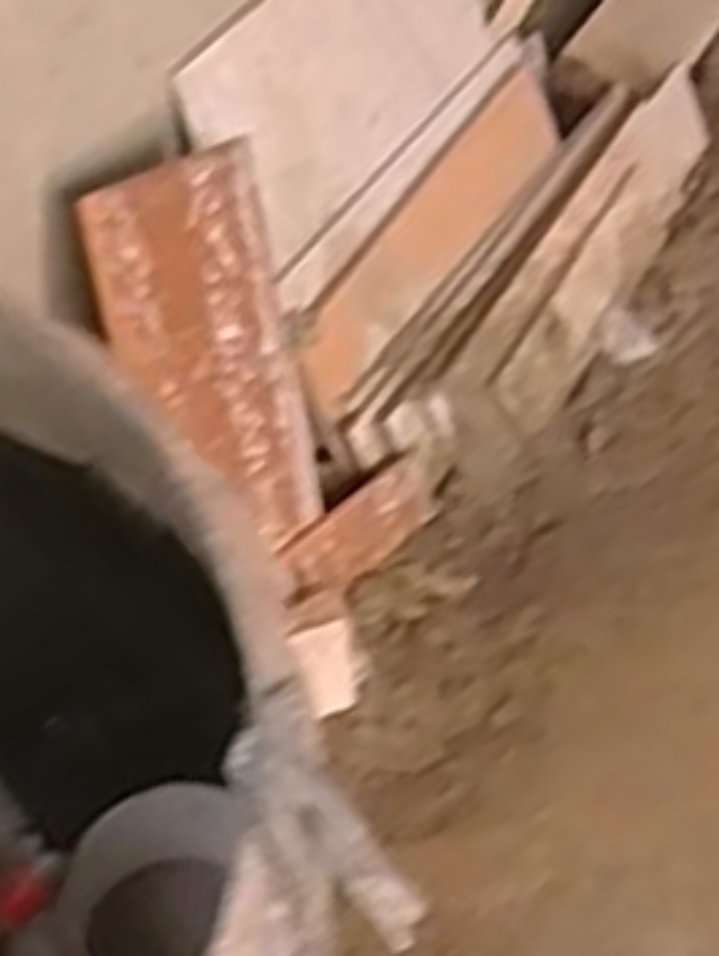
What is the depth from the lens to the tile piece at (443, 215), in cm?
156.5
